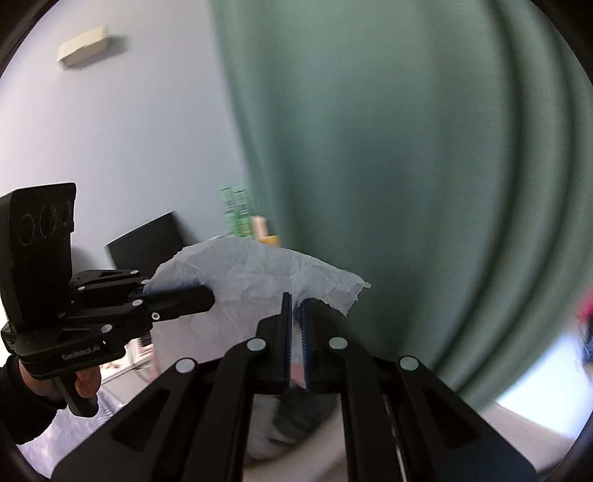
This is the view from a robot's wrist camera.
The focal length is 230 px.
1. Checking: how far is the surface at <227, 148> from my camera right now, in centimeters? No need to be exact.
About 89 cm
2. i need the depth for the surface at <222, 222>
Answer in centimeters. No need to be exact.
About 101 cm
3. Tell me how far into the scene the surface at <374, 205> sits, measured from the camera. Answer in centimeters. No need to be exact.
About 35 cm
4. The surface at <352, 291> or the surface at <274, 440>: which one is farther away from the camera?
The surface at <274, 440>
